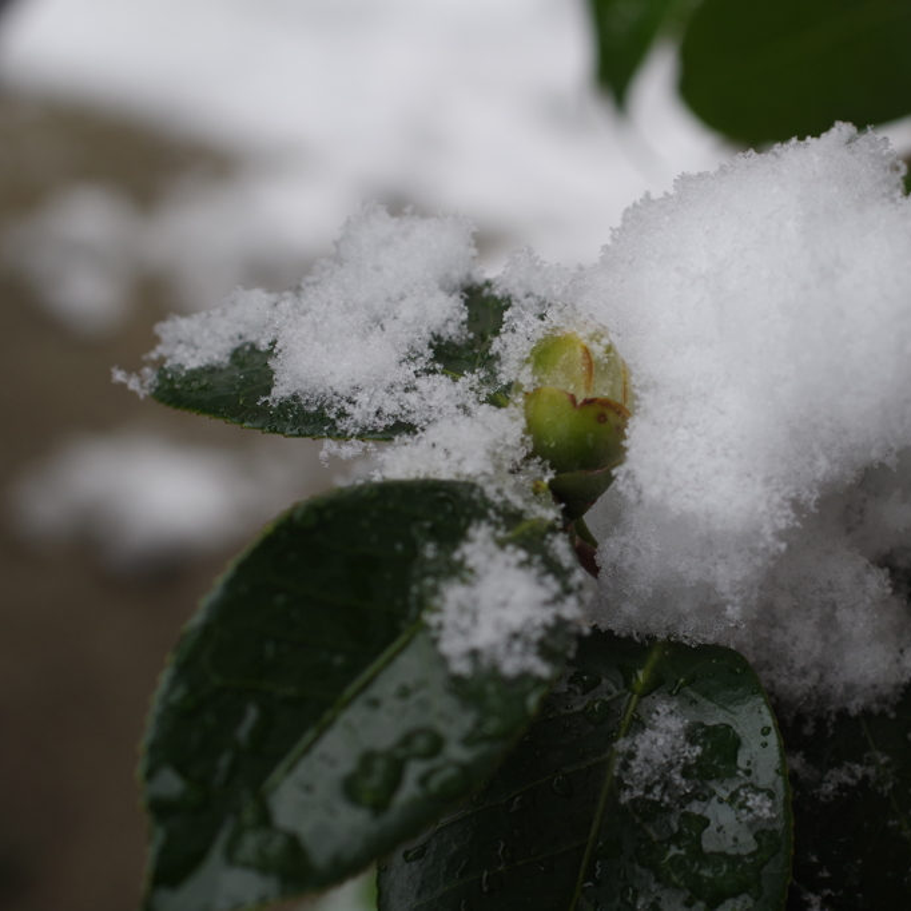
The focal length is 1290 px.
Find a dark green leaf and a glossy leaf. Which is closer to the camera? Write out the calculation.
Dark green leaf: at (315, 420), depth: about 17.1 cm
Glossy leaf: at (329, 699), depth: about 14.2 cm
Compare the depths: 14.2 < 17.1
Answer: glossy leaf
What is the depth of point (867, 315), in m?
0.165
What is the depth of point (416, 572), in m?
0.151
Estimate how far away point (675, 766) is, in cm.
16.9
